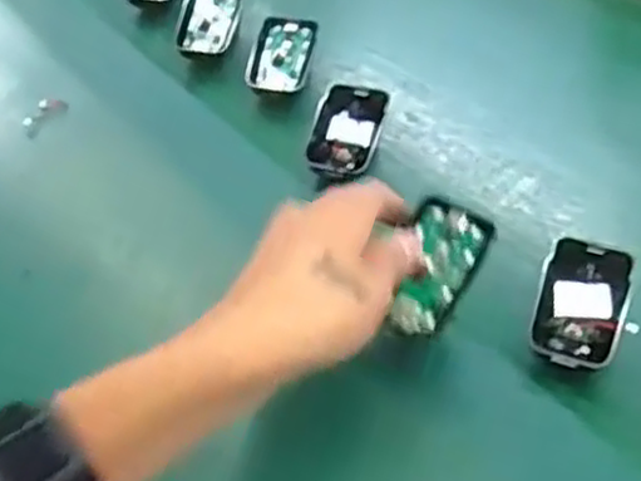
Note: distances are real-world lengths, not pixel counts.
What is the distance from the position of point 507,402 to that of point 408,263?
8.9 centimetres

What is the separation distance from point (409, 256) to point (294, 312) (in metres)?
0.093

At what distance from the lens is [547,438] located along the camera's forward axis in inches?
16.75

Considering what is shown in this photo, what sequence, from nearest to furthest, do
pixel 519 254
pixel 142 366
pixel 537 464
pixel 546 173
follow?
pixel 142 366, pixel 537 464, pixel 519 254, pixel 546 173

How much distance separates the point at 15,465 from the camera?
0.964 feet

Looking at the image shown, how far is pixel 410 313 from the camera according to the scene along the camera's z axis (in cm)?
42.1

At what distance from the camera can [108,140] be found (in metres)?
0.626

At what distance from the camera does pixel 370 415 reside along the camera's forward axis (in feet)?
1.415

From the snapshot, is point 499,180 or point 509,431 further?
point 499,180

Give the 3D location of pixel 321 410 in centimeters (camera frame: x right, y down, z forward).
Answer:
(0.1, 8.3, 42.9)

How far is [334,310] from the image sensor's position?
0.357 metres

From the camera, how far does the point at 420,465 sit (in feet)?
1.395

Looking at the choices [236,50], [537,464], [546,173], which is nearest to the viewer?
[537,464]

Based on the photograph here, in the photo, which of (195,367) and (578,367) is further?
(578,367)

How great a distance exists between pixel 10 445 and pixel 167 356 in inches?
2.37

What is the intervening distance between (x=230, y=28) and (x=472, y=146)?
0.221 m

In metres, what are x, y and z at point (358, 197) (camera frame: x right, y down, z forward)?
(0.018, -0.021, 0.420)

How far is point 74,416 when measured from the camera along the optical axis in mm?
311

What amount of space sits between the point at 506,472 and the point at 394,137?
9.97 inches

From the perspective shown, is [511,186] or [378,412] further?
[511,186]

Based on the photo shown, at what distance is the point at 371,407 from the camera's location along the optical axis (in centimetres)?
43.3

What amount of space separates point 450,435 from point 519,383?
45 mm

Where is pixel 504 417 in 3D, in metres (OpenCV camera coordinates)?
(0.092, 0.088, 0.433)
